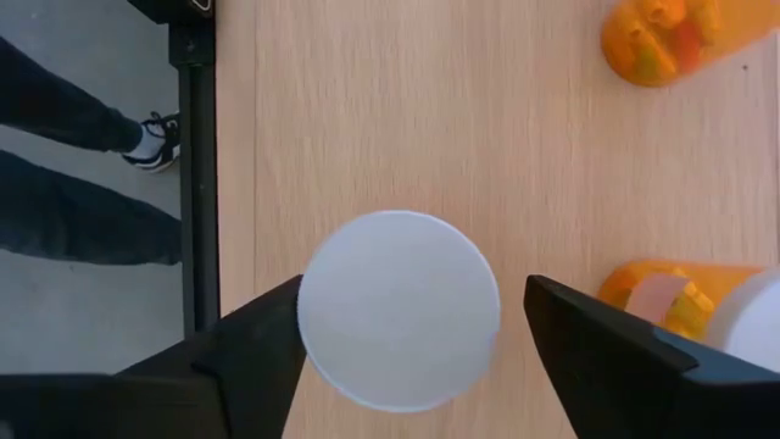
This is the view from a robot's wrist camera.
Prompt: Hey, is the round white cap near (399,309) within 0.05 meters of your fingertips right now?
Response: Yes

